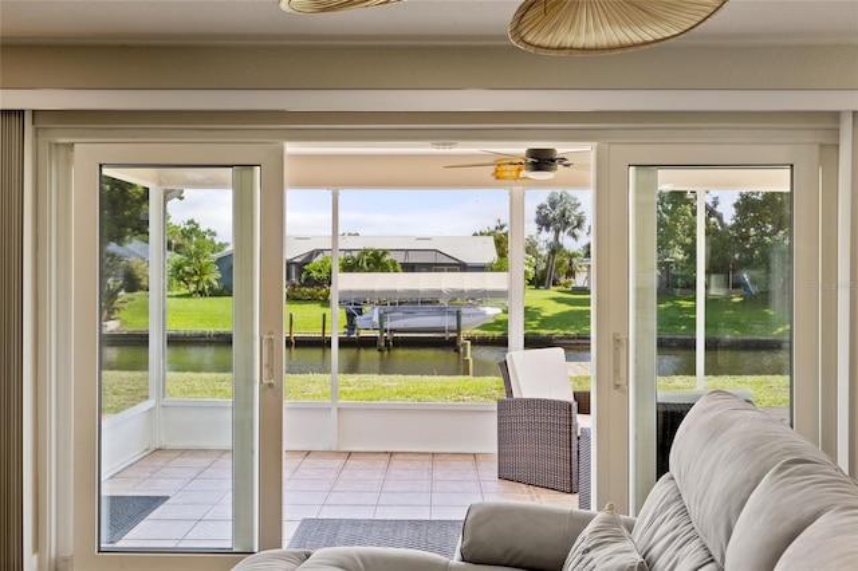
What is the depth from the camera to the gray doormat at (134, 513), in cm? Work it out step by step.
Edge pixels: (102, 498), (169, 498)
Physical size across the view ≈ 32.9 cm
Size in pixels = 169 − 102 = 67 px
Focal length ≈ 700 px
Distance from the camera = focal length × physical size / size in pixels = 700 × 32.9 / 67 = 343.7 cm
